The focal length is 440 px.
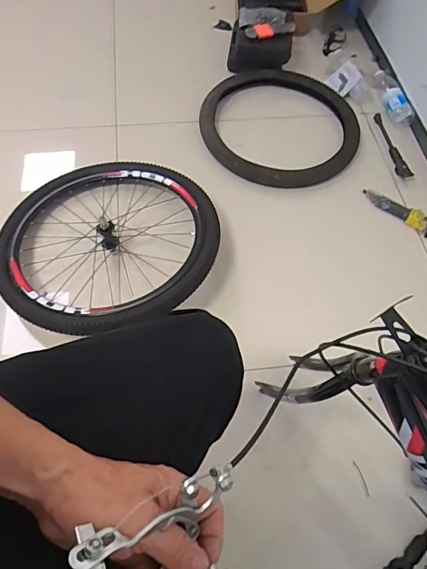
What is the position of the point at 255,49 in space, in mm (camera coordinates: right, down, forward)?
(129, -719, 1307)

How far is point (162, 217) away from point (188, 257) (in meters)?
0.17

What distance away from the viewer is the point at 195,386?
1.601 feet

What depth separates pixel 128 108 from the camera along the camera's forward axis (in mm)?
1949

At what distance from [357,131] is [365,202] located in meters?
0.26

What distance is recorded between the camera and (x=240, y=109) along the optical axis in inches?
51.82

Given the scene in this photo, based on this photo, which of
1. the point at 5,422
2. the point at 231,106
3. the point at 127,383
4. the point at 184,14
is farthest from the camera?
the point at 184,14

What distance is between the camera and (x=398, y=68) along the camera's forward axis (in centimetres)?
131.8

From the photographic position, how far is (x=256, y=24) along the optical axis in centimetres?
129.7

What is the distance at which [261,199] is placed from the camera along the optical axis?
46.15 inches

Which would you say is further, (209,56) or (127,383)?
(209,56)

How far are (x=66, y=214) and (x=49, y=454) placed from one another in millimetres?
893

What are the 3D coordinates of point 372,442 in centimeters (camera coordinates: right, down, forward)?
(31.5, 31.2, 89.8)

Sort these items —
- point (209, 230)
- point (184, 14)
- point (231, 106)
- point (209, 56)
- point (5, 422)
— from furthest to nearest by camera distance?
point (209, 56) > point (184, 14) > point (231, 106) > point (209, 230) > point (5, 422)

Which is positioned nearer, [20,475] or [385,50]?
[20,475]

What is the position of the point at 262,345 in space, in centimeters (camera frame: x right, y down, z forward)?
(11.0, 13.6, 99.9)

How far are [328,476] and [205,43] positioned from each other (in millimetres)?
1583

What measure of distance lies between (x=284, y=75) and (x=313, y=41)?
0.24 m

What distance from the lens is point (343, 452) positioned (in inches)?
36.12

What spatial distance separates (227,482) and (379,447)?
0.66 m

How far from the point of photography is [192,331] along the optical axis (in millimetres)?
487

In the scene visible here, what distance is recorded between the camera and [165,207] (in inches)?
43.52
